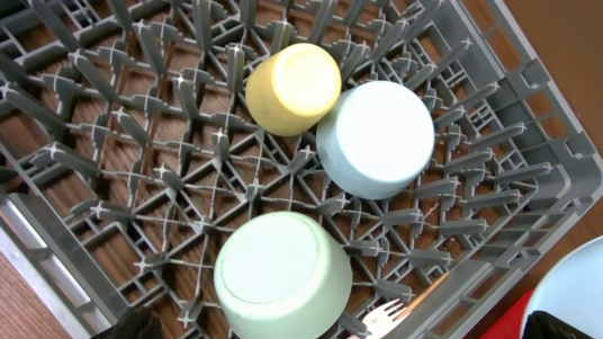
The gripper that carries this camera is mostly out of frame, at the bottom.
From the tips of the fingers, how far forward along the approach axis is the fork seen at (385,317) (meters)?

0.194 m

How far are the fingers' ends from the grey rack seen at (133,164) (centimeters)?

33.4 cm

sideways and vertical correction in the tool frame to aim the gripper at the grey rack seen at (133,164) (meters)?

Left 0.202 m / down 0.049 m

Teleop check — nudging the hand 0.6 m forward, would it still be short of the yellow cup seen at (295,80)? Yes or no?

No

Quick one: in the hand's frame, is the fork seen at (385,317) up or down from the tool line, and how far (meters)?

Down 0.178 m

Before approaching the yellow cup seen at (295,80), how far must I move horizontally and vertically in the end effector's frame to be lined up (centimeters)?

Left 3.6 cm / up 3.3 cm

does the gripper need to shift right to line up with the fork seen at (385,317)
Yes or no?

Yes

